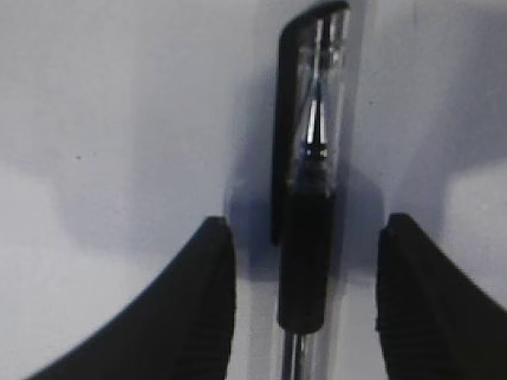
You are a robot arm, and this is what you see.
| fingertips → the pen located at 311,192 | 0.01 m |
